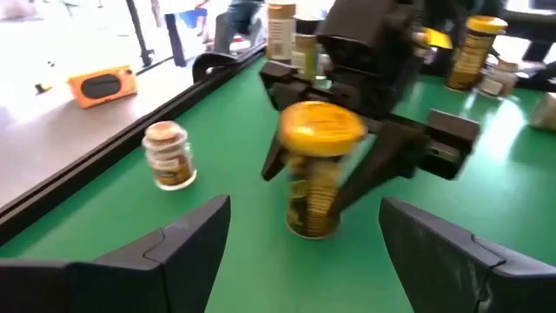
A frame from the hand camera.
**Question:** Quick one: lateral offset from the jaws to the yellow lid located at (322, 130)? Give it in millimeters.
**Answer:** right by 17

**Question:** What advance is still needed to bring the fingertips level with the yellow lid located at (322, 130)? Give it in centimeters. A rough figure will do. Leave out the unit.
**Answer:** 8

